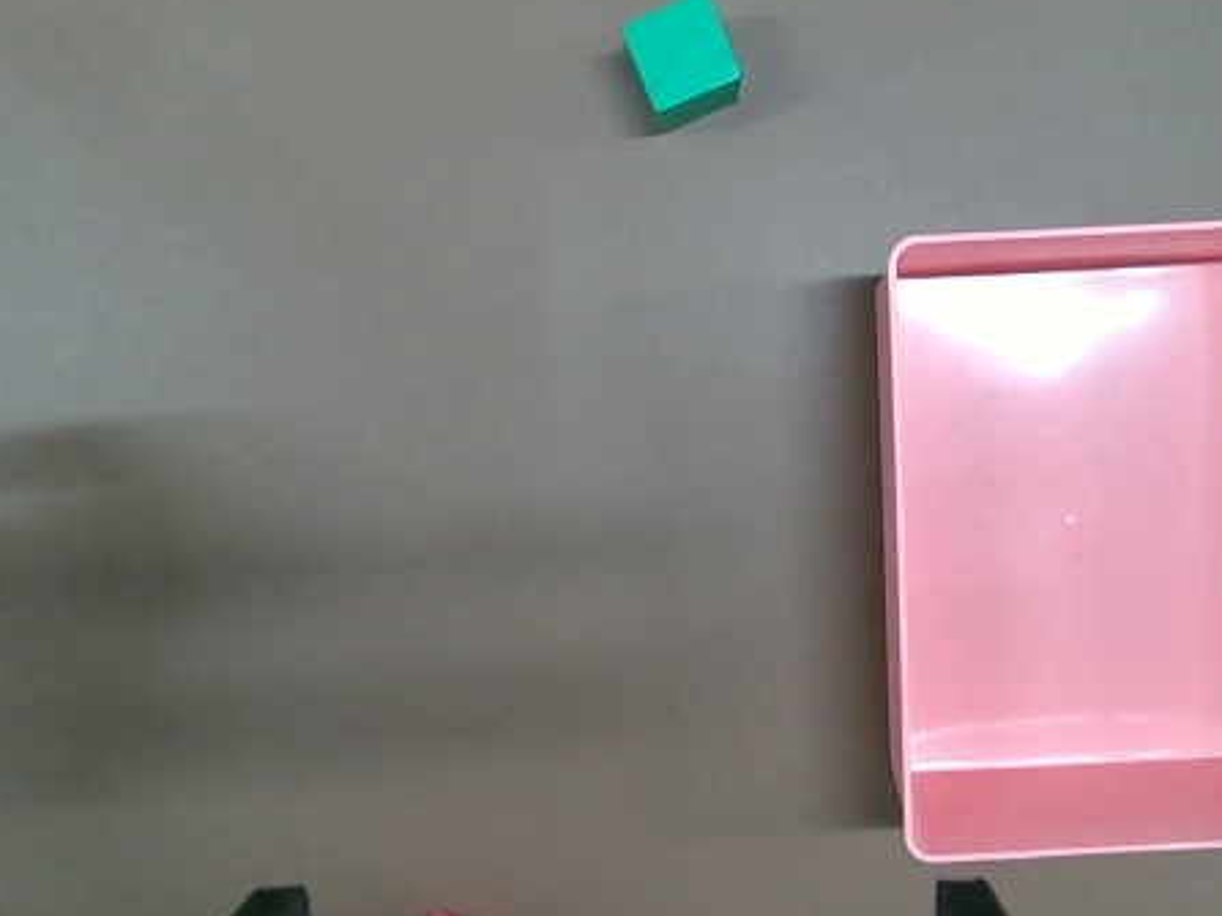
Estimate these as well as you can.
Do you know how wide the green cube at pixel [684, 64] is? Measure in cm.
A grasp on the green cube at pixel [684, 64] requires a jaw opening of about 4.9 cm.

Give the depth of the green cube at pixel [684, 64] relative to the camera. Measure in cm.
From the viewpoint of this photo, the green cube at pixel [684, 64] is 56.4 cm away.

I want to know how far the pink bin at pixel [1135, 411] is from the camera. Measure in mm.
The range from the camera to the pink bin at pixel [1135, 411] is 620 mm.

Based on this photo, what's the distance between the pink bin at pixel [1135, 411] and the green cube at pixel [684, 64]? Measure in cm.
The distance of the pink bin at pixel [1135, 411] from the green cube at pixel [684, 64] is about 32.5 cm.

